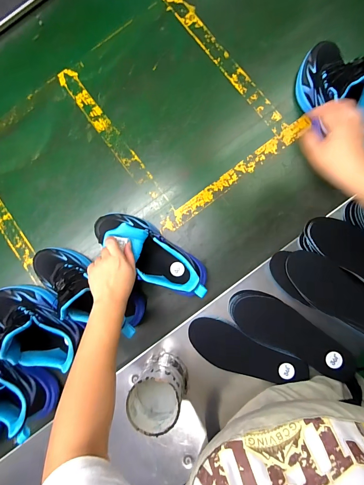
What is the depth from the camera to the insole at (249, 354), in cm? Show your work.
Edge pixels: (190, 323), (305, 380)
Real size across the line of sight ≈ 23.4 cm
Apparent size = √((305 − 190)² + (380 − 323)²) = 128 px
Focal length ≈ 270 px
Depth = focal length × real size / apparent size = 270 × 23.4 / 128 = 49.4 cm
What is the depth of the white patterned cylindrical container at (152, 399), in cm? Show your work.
Edge pixels: (177, 357), (140, 432)
Real size across the line of sight ≈ 14.6 cm
Apparent size = √((177 − 140)² + (432 − 357)²) = 84 px
Depth = focal length × real size / apparent size = 270 × 14.6 / 84 = 46.9 cm
